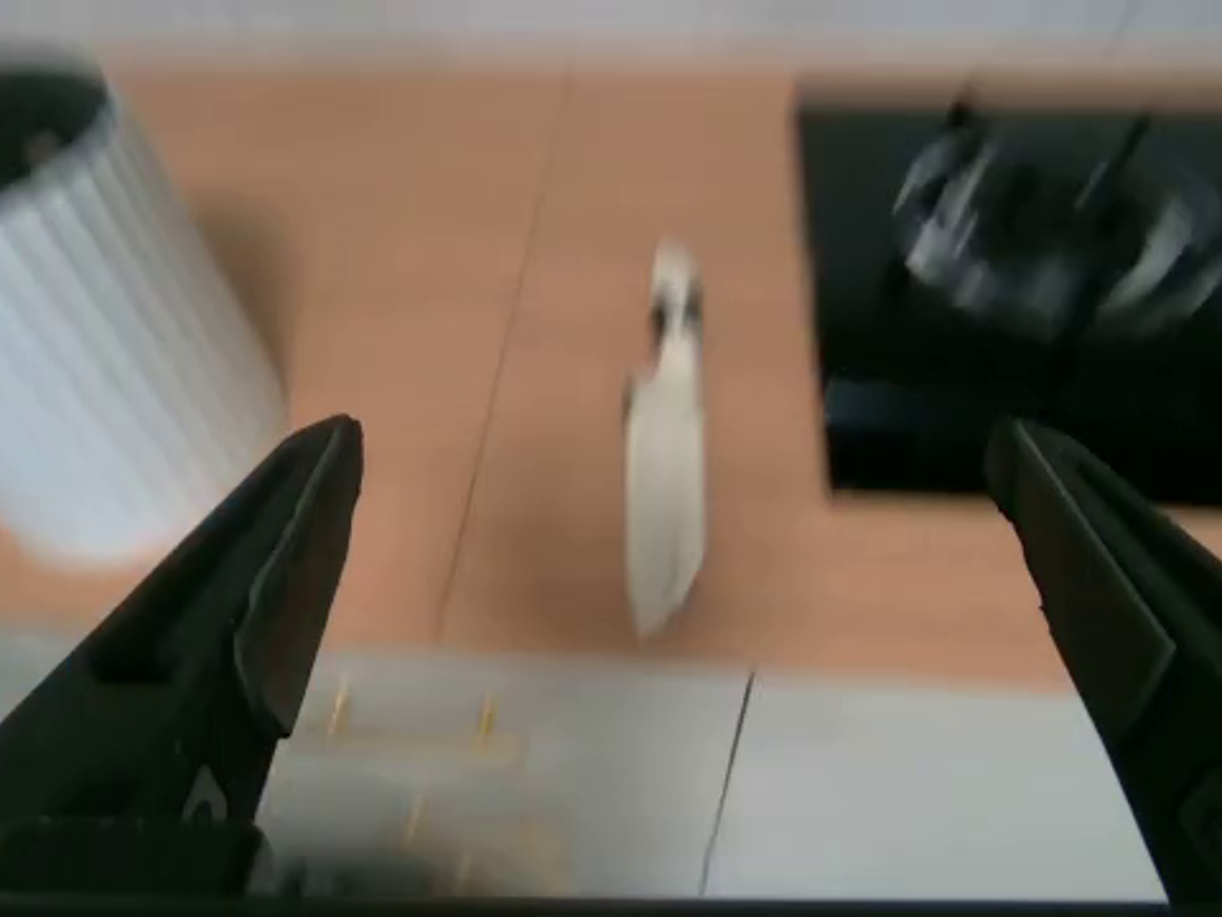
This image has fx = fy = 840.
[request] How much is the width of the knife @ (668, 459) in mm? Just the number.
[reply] 44
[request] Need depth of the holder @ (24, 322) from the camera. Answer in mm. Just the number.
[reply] 324
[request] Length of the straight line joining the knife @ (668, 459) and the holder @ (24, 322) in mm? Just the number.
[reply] 303
